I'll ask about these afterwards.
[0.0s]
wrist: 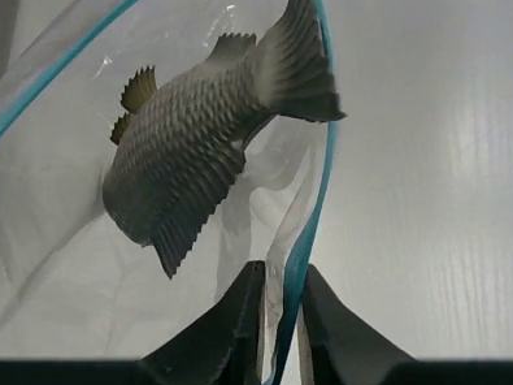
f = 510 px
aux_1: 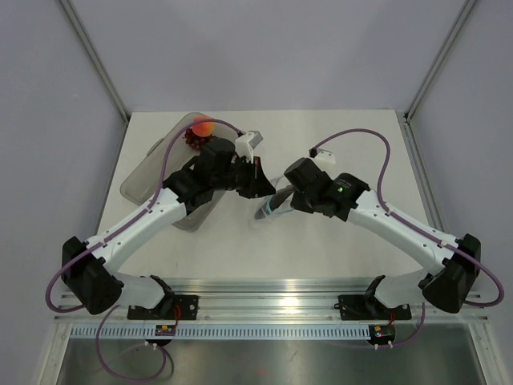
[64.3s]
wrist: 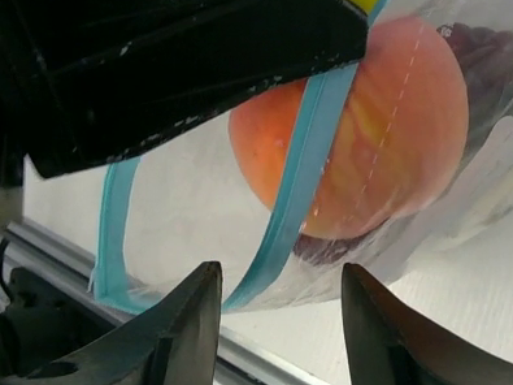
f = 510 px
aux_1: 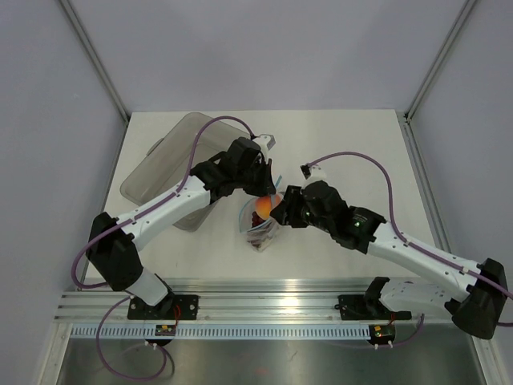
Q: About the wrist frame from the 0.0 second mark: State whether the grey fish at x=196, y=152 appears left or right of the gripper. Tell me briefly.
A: To reach the grey fish at x=196, y=152, the hand has to go left.
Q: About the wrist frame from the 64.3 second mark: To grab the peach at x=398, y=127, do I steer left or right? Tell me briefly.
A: For alignment with the peach at x=398, y=127, the direction of travel is right.
